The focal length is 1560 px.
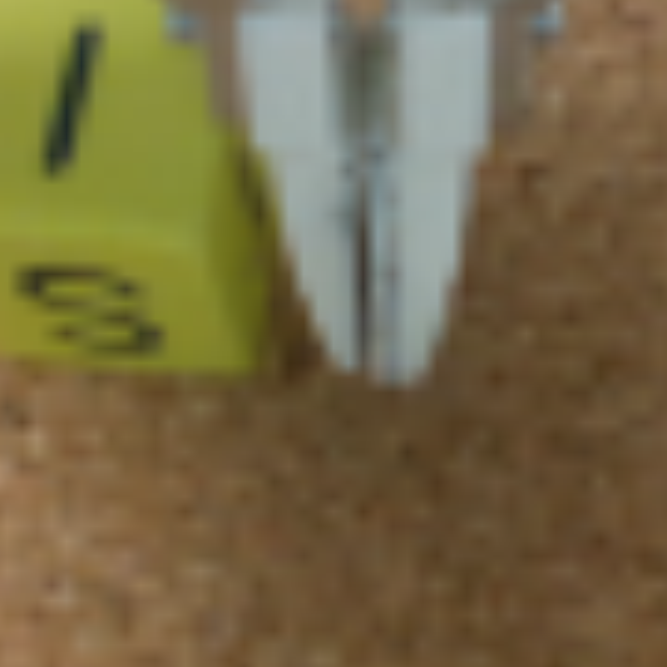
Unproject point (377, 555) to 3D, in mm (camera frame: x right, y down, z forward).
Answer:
(5, 26, 183)

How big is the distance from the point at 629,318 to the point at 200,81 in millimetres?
62

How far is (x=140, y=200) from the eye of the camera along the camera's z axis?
165 mm

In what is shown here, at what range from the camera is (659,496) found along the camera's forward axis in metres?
0.183

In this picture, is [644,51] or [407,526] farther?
[644,51]

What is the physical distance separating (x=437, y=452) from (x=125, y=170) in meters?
0.052

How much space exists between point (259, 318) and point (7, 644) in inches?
1.91

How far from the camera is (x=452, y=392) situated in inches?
7.53

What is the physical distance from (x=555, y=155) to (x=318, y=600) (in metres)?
0.067

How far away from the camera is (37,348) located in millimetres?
195

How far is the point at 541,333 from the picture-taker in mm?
194

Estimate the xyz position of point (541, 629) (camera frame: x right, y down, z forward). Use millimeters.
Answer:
(24, 34, 178)

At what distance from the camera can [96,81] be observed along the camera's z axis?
0.172m

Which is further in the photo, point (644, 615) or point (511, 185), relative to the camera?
point (511, 185)

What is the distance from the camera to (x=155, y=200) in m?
0.164

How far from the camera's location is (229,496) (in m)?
0.188

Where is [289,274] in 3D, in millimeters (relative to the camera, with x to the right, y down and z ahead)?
(-6, -8, 201)

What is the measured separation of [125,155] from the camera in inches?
6.58

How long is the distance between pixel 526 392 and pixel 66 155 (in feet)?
0.205
